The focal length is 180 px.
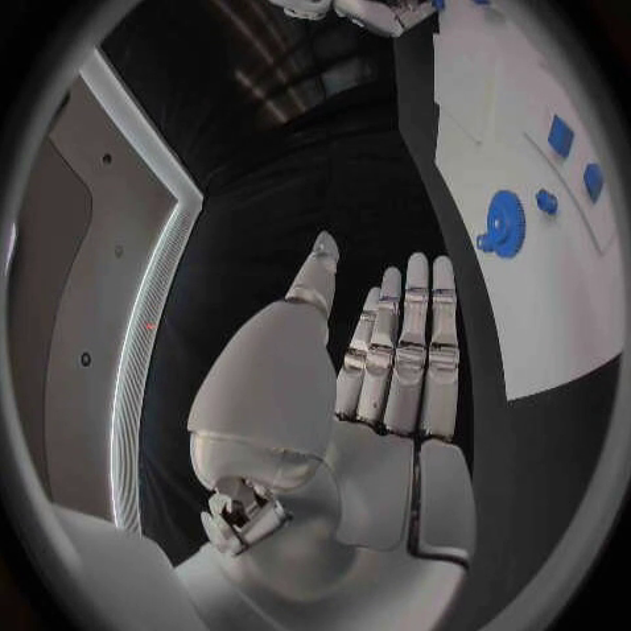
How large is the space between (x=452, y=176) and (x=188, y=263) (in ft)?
5.198

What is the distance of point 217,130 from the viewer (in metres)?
1.024

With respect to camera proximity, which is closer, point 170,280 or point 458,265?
point 458,265

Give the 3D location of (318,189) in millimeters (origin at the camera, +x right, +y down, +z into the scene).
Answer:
(16, -557, 897)

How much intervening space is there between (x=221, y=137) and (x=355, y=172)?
1.158 m

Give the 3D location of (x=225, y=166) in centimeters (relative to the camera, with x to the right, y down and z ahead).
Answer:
(-80.9, -105.9, 127.3)

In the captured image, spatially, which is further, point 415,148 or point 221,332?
point 221,332

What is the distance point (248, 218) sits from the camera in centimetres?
104.0

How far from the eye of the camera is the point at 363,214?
0.745 m

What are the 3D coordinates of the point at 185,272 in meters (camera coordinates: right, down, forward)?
(-1.008, -0.266, 1.163)

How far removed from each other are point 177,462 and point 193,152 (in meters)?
1.982

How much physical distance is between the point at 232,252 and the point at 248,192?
46.1 cm

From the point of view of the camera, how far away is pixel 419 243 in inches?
24.21

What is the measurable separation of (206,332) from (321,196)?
85.4 cm

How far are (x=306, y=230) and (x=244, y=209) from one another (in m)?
0.577

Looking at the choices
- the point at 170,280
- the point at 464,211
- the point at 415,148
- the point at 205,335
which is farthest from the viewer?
the point at 170,280

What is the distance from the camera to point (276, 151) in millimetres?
1128

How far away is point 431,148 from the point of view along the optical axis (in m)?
0.276

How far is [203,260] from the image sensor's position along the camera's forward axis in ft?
3.601

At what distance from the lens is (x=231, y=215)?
113.9 centimetres

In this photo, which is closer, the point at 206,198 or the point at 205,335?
the point at 205,335

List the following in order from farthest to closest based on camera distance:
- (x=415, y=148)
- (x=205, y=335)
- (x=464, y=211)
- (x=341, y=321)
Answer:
(x=205, y=335) > (x=341, y=321) > (x=415, y=148) > (x=464, y=211)

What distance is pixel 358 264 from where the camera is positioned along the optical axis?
2.243 feet
